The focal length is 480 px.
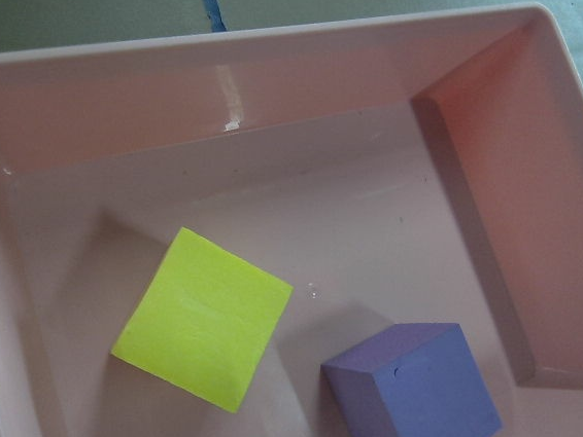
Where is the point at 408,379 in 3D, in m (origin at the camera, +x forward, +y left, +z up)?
(0.243, -0.059, -0.082)

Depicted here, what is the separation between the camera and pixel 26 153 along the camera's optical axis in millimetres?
237

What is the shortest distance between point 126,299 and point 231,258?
7.6cm

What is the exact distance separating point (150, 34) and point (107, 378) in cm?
20.9

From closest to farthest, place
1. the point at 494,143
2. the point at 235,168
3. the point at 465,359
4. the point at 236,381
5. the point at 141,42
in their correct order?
the point at 141,42, the point at 236,381, the point at 465,359, the point at 235,168, the point at 494,143

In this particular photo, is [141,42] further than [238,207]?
No

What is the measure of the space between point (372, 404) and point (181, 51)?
0.194 m

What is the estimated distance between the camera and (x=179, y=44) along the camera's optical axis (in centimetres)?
19.7

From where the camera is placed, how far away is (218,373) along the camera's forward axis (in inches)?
8.31

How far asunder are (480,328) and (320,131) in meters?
0.179

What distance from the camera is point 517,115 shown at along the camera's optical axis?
0.320 meters

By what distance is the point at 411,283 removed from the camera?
329mm

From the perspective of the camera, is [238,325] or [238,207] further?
[238,207]

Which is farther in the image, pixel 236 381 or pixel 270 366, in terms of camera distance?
pixel 270 366

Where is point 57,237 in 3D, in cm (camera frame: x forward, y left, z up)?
(25.5, 12.6, -1.0)

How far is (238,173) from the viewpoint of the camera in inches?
11.85

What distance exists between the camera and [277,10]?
343 mm

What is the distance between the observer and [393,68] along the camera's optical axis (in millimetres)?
297

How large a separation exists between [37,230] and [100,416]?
0.103 metres

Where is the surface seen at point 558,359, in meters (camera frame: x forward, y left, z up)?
(0.334, -0.185, -0.098)

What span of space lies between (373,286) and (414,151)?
0.108 meters

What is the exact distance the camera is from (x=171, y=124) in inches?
10.42

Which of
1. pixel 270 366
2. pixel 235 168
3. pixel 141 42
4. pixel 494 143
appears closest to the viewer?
pixel 141 42
